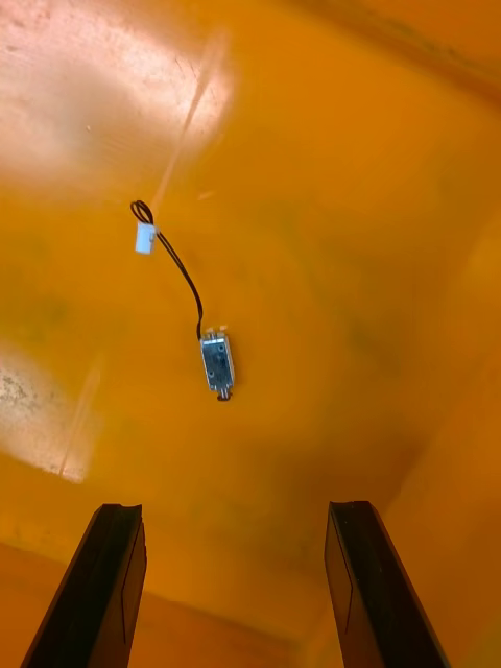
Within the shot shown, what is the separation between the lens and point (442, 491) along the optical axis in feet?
0.57

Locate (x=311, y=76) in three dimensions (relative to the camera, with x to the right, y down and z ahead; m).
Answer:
(0.025, -0.089, 0.146)

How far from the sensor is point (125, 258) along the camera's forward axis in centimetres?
16.4

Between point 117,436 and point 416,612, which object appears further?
point 117,436

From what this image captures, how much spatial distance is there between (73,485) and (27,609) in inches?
2.20

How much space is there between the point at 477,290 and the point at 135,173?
0.14 m

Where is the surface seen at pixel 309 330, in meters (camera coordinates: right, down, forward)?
(0.029, 0.003, 0.171)

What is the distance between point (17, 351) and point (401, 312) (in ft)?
0.54

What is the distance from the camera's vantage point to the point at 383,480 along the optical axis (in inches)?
7.45

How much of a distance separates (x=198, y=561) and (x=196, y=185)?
17.9cm

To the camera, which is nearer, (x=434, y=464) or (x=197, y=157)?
(x=197, y=157)

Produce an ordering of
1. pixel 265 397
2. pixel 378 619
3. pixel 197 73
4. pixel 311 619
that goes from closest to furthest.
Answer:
pixel 378 619
pixel 197 73
pixel 265 397
pixel 311 619

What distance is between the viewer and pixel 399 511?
190 millimetres

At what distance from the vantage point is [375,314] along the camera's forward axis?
0.17m

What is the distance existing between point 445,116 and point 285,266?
0.08 metres

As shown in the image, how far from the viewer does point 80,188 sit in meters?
0.16

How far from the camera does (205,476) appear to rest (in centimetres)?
19.1

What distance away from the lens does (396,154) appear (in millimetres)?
152

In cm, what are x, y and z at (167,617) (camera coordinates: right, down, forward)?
(-3.7, 14.9, 20.6)

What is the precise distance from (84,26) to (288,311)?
0.13m

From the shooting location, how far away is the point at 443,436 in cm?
18.1

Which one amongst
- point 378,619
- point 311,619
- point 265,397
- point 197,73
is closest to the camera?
point 378,619

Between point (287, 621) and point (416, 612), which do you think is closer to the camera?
point (416, 612)
